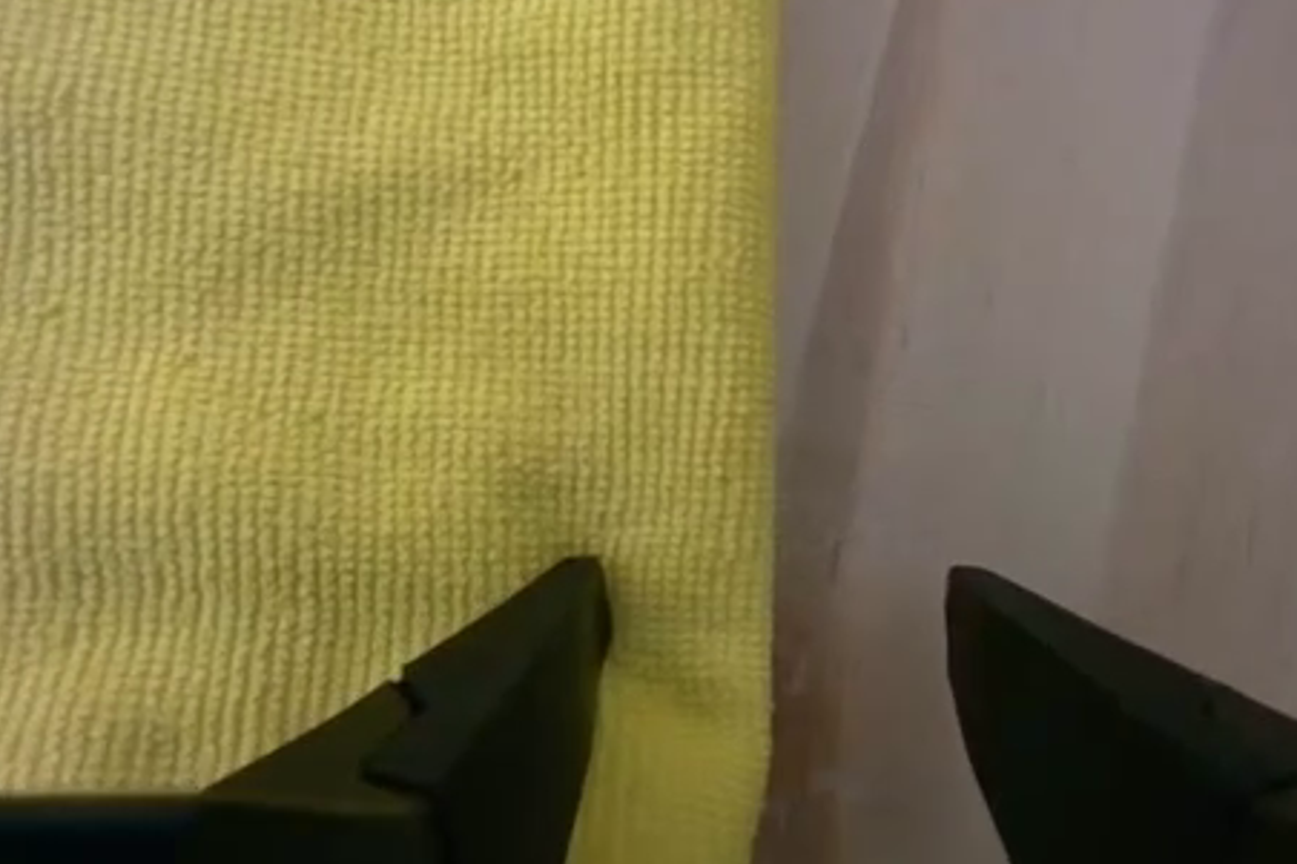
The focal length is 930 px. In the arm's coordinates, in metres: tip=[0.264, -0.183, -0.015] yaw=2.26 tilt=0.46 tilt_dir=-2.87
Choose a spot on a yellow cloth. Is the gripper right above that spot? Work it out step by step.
Yellow cloth: at (268, 199)
Where the gripper would land: (773, 604)
Offset right in the picture ≈ -0.059 m
Offset up in the picture ≈ 0.048 m
Picture right, in the arm's axes = (cos(yaw), sin(yaw)) = (cos(2.26), sin(2.26)) = (-0.636, 0.772)
Picture up, in the arm's axes = (-sin(yaw), cos(yaw)) = (-0.772, -0.636)
Move = offset right × picture right + offset up × picture up = -0.059 × (-0.636, 0.772) + 0.048 × (-0.772, -0.636) = (0.000, -0.076) m
New position = tip + move = (0.264, -0.183) + (0.000, -0.076) = (0.264, -0.259) m
Distance to move = √(0.000² + (-0.076)²) = 0.076 m
Lined up (within 0.02 m)? 0.076 ≥ 0.02, so no
